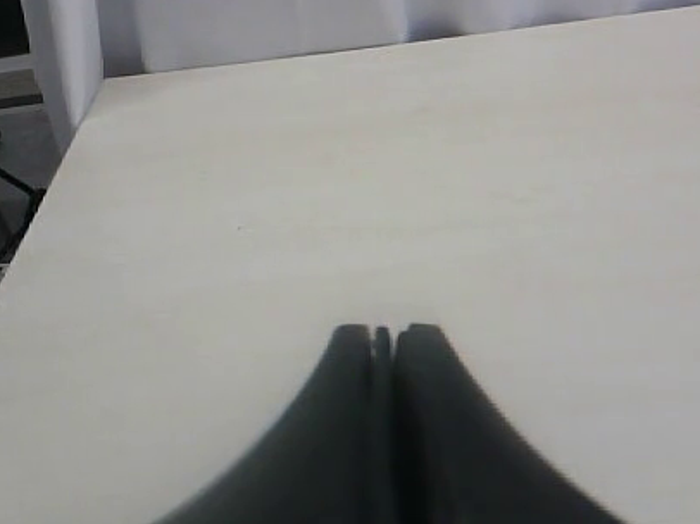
**Question:** Is point (230, 273) farther from the camera than point (259, 395)?
**Answer:** yes

**Question:** Between point (393, 52) and point (547, 135), which is further from where the shot was taken?
**Answer:** point (393, 52)

**Question:** I want to know how far point (637, 12) is from the camera. I need it in millimeters.
**Answer:** around 647 millimeters

**Question:** how far away is point (578, 73) from point (637, 12)
I need it in millimeters.
**Answer:** around 113 millimeters

**Question:** distance from point (87, 30) to point (393, 52) (millimeters)?
**Answer:** around 231 millimeters

**Question:** the depth at point (578, 73) (millimeters)?
**Answer:** around 581 millimeters

**Question:** From this vantage point, how far off is point (87, 30) (millimeters)?
**Answer:** around 641 millimeters

